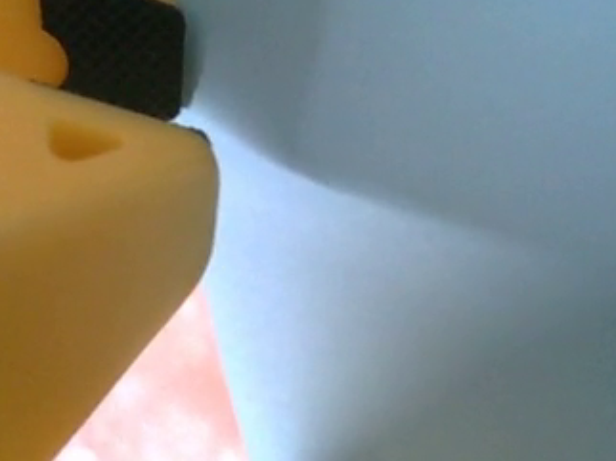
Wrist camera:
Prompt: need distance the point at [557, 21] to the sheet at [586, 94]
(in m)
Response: 0.006m.

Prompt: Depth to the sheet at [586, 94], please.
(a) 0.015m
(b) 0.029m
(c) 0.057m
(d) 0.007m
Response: (c)

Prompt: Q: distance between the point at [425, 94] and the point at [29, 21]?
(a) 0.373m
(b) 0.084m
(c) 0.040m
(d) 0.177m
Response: (c)

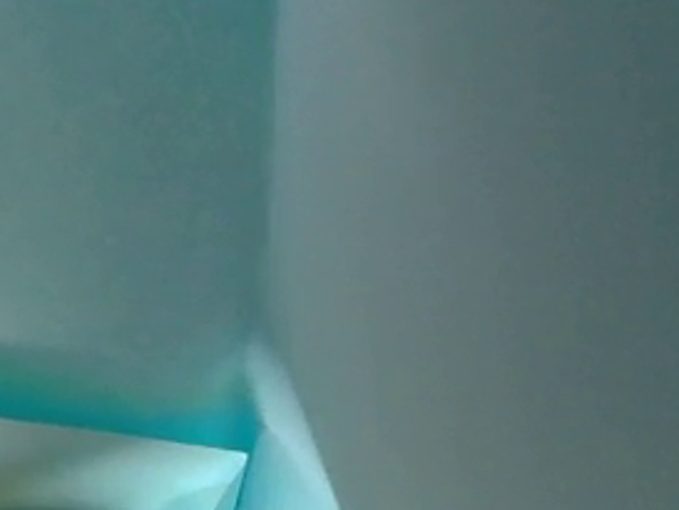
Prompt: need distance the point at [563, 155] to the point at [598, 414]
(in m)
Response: 0.026m.

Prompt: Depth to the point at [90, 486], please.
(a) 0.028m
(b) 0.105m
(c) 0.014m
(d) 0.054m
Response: (b)

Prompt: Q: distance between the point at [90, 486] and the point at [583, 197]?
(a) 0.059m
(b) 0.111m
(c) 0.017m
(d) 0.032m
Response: (a)

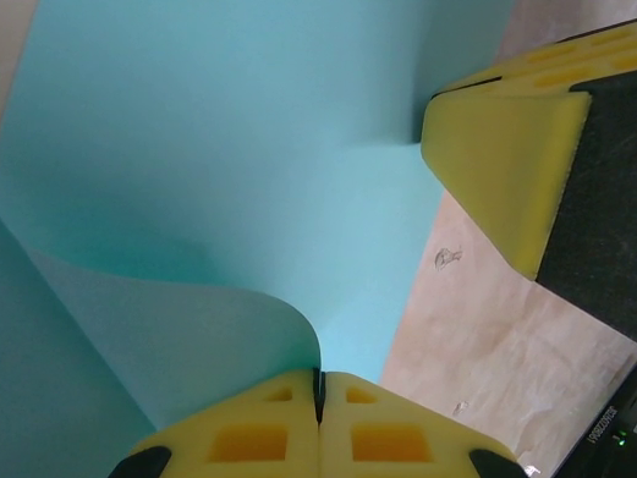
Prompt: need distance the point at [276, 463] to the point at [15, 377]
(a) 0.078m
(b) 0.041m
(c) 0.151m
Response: (b)

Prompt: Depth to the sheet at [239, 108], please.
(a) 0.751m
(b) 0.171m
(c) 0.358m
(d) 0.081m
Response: (d)

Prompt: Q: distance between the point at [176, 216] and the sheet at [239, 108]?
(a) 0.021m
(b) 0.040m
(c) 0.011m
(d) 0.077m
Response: (a)

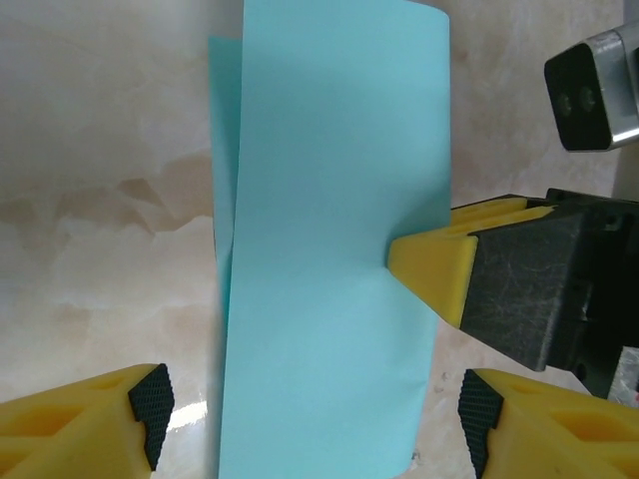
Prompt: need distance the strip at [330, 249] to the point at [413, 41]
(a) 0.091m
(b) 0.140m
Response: (a)

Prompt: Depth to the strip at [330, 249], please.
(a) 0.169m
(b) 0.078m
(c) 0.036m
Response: (a)

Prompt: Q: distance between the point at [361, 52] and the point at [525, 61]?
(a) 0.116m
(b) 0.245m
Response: (b)

